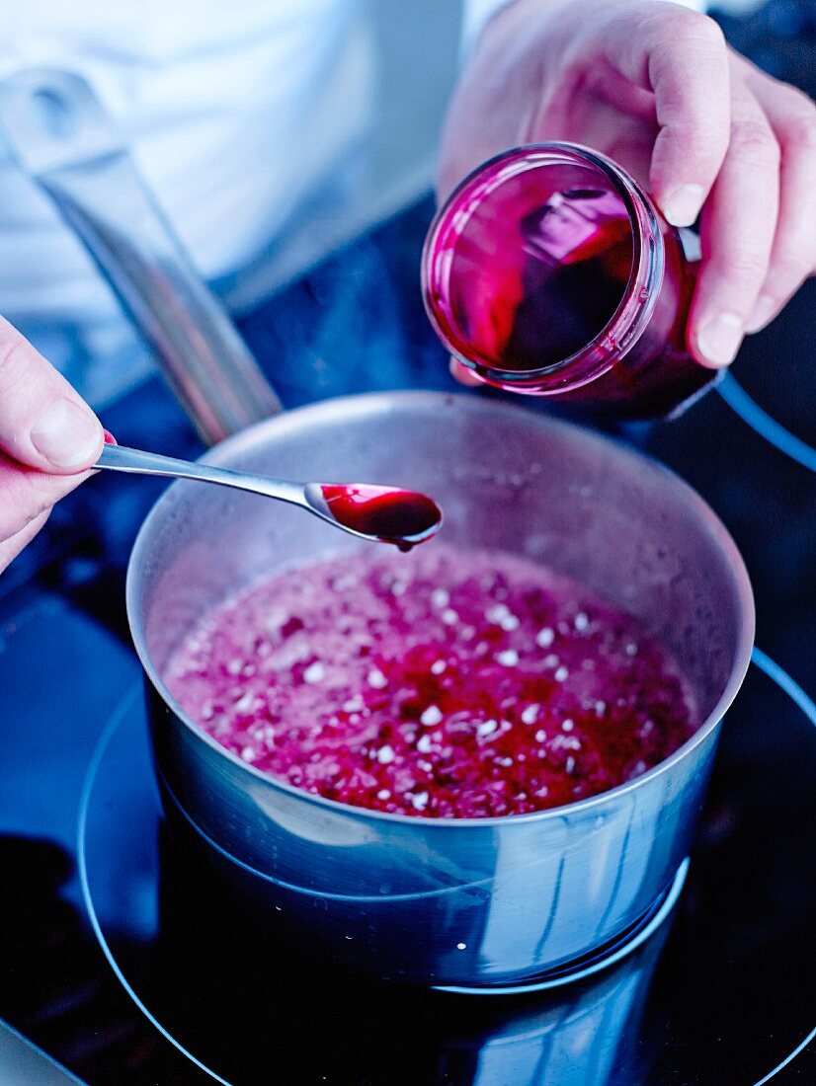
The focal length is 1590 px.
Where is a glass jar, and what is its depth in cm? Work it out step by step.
Location: (565, 282)
Edge pixels: (454, 192), (697, 395)
Span in pixels = sqrt((697 - 454)^2 + (395 - 192)^2) = 317 px
Actual span ≈ 7.9 cm
Distance = focal length * actual span / span in pixels = 1590 * 7.9 / 317 = 39.6 cm
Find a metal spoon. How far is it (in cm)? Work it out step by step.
Location: (313, 497)
Edge pixels: (101, 454), (440, 525)
Span in pixels = sqrt((440 - 101)^2 + (525 - 454)^2) = 346 px
Actual span ≈ 8.9 cm
Distance = focal length * actual span / span in pixels = 1590 * 8.9 / 346 = 40.9 cm
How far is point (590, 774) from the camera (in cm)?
40.5
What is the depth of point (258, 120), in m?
0.538
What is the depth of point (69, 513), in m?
0.467
